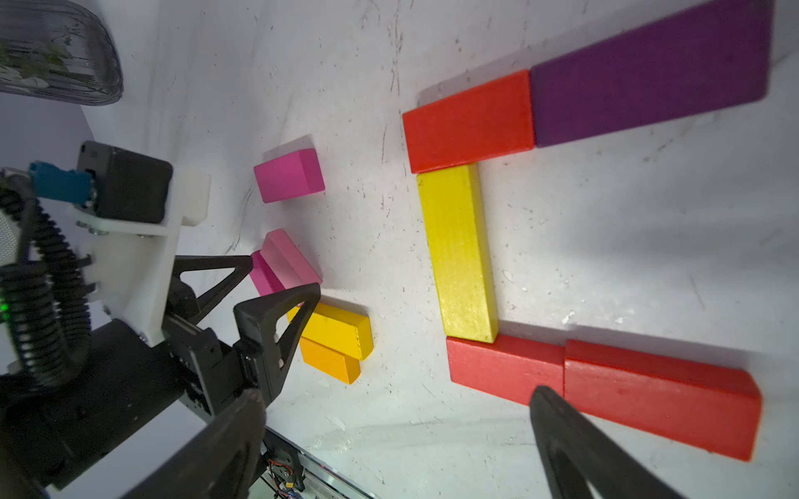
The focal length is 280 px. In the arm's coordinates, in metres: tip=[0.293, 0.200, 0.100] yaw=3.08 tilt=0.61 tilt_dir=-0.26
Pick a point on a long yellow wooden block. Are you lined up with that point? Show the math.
Long yellow wooden block: pixel (458, 255)
Where the gripper would land if it went straight down: (472, 305)
Error right in the image: about -0.010 m
Error up in the image: about 0.024 m
Image right, in the arm's axes = (cos(yaw), sin(yaw)) = (cos(3.08), sin(3.08)) = (-0.998, 0.062)
Image up, in the arm's axes = (-sin(yaw), cos(yaw)) = (-0.062, -0.998)
Move = error right * image right + error up * image up = -0.010 * (-0.998, 0.062) + 0.024 * (-0.062, -0.998) = (0.008, -0.025) m
New position = tip + move = (0.293, 0.200) + (0.008, -0.025) = (0.301, 0.175) m
Distance to move = sqrt(0.008^2 + (-0.025)^2) = 0.026 m
Lined up (within 0.02 m)? 0.026 >= 0.02, so no
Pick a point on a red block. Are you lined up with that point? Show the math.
Red block: pixel (468, 123)
Where the gripper would land if it went straight down: (472, 305)
Error right in the image: about -0.009 m
Error up in the image: about 0.085 m
Image right, in the arm's axes = (cos(yaw), sin(yaw)) = (cos(3.08), sin(3.08)) = (-0.998, 0.062)
Image up, in the arm's axes = (-sin(yaw), cos(yaw)) = (-0.062, -0.998)
Move = error right * image right + error up * image up = -0.009 * (-0.998, 0.062) + 0.085 * (-0.062, -0.998) = (0.004, -0.085) m
New position = tip + move = (0.293, 0.200) + (0.004, -0.085) = (0.297, 0.115) m
Distance to move = sqrt(0.004^2 + (-0.085)^2) = 0.085 m
Lined up (within 0.02 m)? 0.085 >= 0.02, so no
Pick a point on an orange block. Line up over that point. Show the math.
Orange block: pixel (330, 361)
Where the gripper would land if it went straight down: (472, 305)
Error right in the image: about -0.118 m
Error up in the image: about -0.094 m
Image right, in the arm's axes = (cos(yaw), sin(yaw)) = (cos(3.08), sin(3.08)) = (-0.998, 0.062)
Image up, in the arm's axes = (-sin(yaw), cos(yaw)) = (-0.062, -0.998)
Move = error right * image right + error up * image up = -0.118 * (-0.998, 0.062) + (-0.094) * (-0.062, -0.998) = (0.124, 0.086) m
New position = tip + move = (0.293, 0.200) + (0.124, 0.086) = (0.417, 0.286) m
Distance to move = sqrt(0.124^2 + 0.086^2) = 0.151 m
Lined up before the move (within 0.02 m)? 0.151 >= 0.02, so no
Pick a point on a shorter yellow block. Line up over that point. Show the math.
Shorter yellow block: pixel (342, 327)
Where the gripper would land if it went straight down: (472, 305)
Error right in the image: about -0.101 m
Error up in the image: about -0.053 m
Image right, in the arm's axes = (cos(yaw), sin(yaw)) = (cos(3.08), sin(3.08)) = (-0.998, 0.062)
Image up, in the arm's axes = (-sin(yaw), cos(yaw)) = (-0.062, -0.998)
Move = error right * image right + error up * image up = -0.101 * (-0.998, 0.062) + (-0.053) * (-0.062, -0.998) = (0.104, 0.047) m
New position = tip + move = (0.293, 0.200) + (0.104, 0.047) = (0.397, 0.247) m
Distance to move = sqrt(0.104^2 + 0.047^2) = 0.114 m
Lined up before the move (within 0.02 m)? 0.114 >= 0.02, so no
